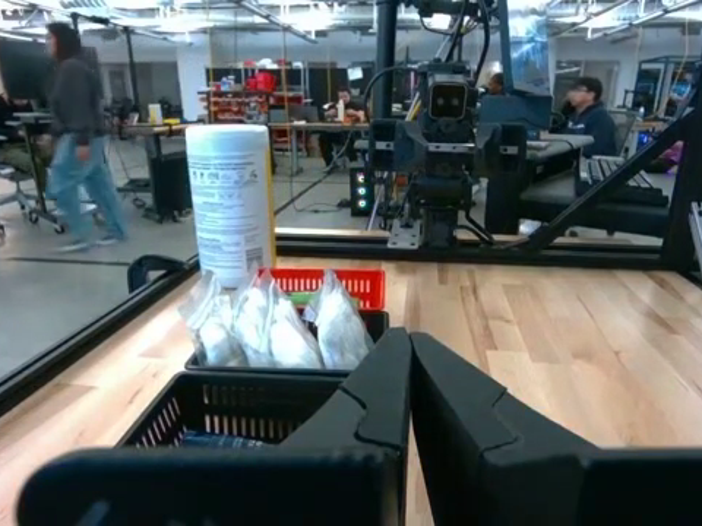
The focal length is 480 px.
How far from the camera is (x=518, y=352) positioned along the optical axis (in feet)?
1.566

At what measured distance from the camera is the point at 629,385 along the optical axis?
426 mm

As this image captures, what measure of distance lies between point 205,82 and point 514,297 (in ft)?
13.097

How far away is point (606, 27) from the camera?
3.257m

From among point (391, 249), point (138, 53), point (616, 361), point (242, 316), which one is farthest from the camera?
point (138, 53)

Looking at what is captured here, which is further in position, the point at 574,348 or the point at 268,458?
the point at 574,348

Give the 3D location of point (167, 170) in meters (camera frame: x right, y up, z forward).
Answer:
(-1.356, 0.687, 3.547)

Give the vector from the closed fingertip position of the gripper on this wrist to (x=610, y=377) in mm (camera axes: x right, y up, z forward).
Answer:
(232, -88, 327)

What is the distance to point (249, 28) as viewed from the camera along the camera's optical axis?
12.685ft

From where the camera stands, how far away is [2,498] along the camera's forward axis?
0.318 metres

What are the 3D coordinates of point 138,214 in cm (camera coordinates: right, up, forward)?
(-164.1, 37.7, 370.2)

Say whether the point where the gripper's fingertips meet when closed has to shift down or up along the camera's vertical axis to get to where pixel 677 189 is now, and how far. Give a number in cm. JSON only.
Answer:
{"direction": "up", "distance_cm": 13.0}

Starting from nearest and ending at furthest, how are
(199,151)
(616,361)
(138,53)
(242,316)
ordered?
(242,316) → (616,361) → (199,151) → (138,53)

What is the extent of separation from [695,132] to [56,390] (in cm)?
84.3

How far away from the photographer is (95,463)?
1.39 inches

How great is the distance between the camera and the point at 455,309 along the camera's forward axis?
0.569 m

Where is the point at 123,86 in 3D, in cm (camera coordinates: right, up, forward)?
(-186.9, 145.0, 394.5)

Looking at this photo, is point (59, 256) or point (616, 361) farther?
point (59, 256)

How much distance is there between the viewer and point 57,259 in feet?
9.342

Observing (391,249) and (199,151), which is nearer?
(199,151)

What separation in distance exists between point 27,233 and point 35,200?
469 mm

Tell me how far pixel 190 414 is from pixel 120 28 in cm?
435.2

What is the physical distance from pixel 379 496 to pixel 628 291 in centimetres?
68.0

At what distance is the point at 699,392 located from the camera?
1.366ft

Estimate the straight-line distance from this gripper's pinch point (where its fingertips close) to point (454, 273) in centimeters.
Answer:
57.5

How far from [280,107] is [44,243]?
2.053m

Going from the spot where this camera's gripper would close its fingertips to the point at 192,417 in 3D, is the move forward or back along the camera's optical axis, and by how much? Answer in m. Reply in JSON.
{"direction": "forward", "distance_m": 0.241}
